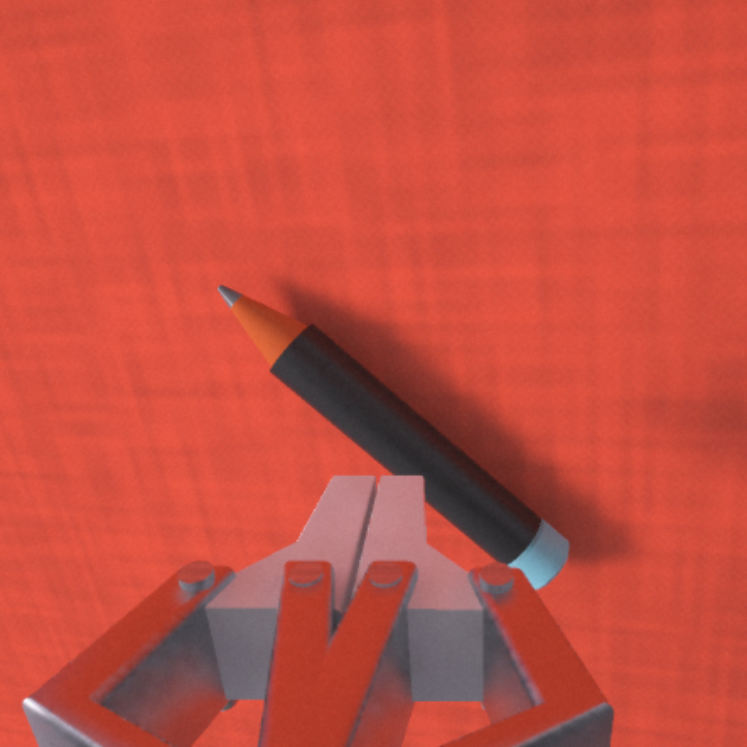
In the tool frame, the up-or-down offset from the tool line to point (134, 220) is 4 centimeters up.
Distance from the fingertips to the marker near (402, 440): 3 centimeters.
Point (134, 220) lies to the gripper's left.
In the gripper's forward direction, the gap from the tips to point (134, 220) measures 6 centimeters.
